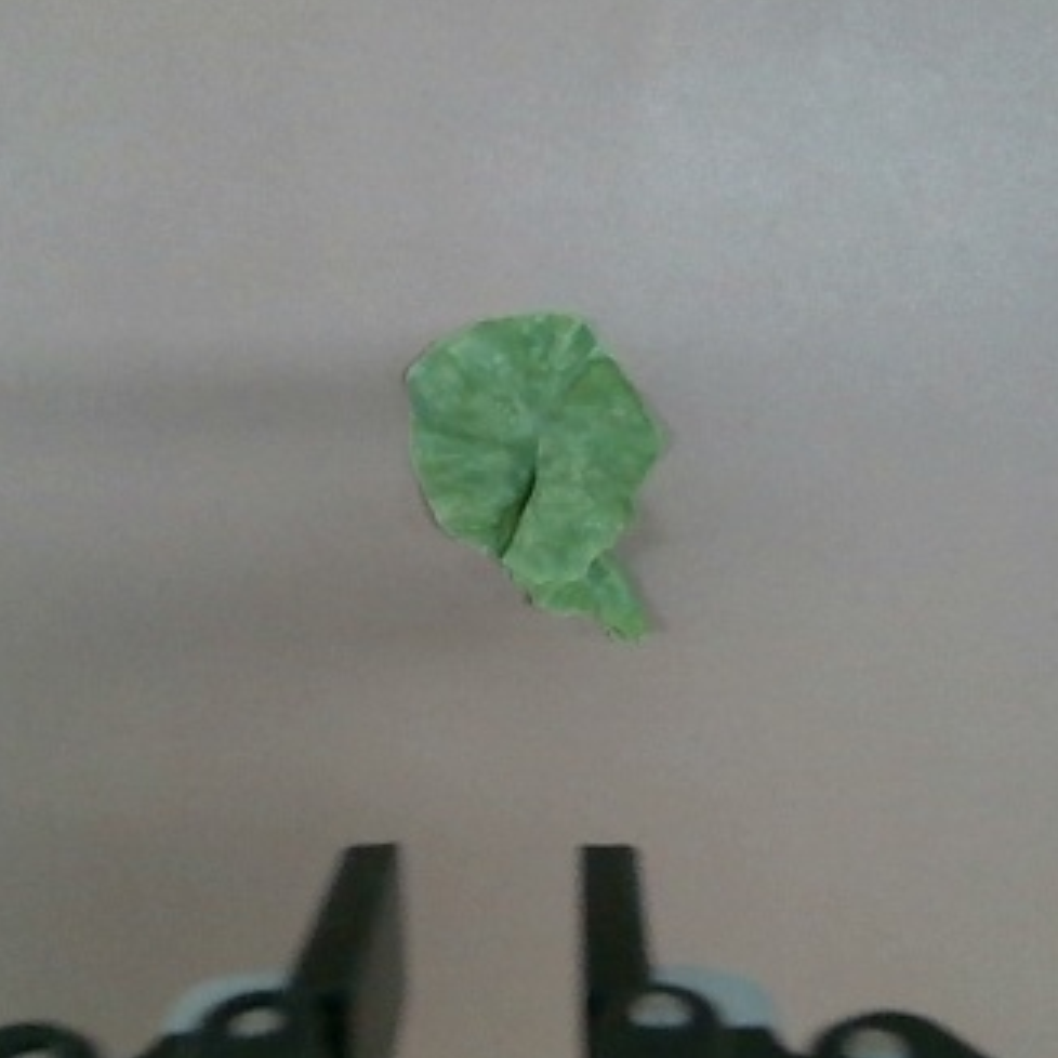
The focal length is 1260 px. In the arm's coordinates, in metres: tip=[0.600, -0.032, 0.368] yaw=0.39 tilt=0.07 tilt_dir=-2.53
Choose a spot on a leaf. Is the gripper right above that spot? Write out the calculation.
Leaf: pixel (540, 442)
Where the gripper would land: (596, 475)
Error right in the picture ≈ -0.023 m
Error up in the picture ≈ 0.014 m
Picture right, in the arm's axes = (cos(yaw), sin(yaw)) = (cos(0.39), sin(0.39)) = (0.925, 0.380)
Picture up, in the arm's axes = (-sin(yaw), cos(yaw)) = (-0.380, 0.925)
Move = error right × picture right + error up × picture up = -0.023 × (0.925, 0.380) + 0.014 × (-0.380, 0.925) = (-0.027, 0.004) m
New position = tip + move = (0.600, -0.032) + (-0.027, 0.004) = (0.573, -0.028) m
Length of the move = √((-0.027)² + 0.004²) = 0.027 m
Lined up (within 0.02 m)? 0.027 ≥ 0.02, so no
